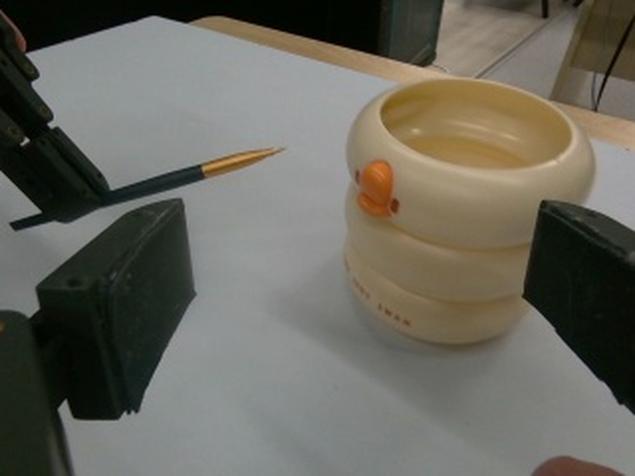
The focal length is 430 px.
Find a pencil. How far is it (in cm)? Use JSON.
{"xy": [177, 177], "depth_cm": 20.2}
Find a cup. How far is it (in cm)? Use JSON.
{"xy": [473, 199], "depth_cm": 15.3}
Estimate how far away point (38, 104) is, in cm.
19.8
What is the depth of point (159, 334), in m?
0.085
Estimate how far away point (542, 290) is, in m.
0.099
